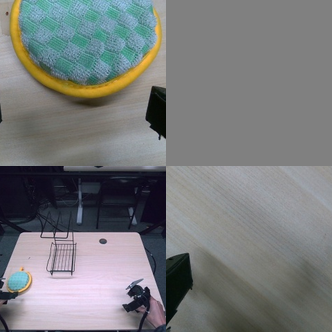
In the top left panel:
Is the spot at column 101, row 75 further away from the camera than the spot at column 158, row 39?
No.
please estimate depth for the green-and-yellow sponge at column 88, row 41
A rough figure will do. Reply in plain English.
Around 107 mm.
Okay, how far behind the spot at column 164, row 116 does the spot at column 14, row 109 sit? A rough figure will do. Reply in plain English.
That's about 34 mm.
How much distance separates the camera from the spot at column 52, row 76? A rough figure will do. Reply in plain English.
The depth is 110 mm.
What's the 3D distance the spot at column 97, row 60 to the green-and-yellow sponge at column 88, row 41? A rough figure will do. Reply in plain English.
Just about 15 mm.
